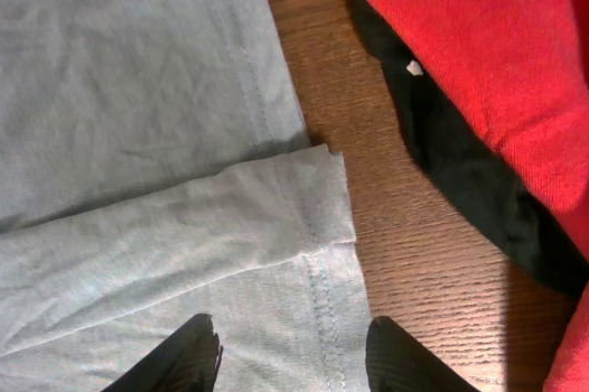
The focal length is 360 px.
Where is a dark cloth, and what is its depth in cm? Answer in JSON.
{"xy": [480, 185], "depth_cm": 13.0}
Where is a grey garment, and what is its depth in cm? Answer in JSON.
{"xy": [65, 295], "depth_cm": 16.1}
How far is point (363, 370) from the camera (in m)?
0.16
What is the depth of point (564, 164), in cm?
12.3
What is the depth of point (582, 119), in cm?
12.1
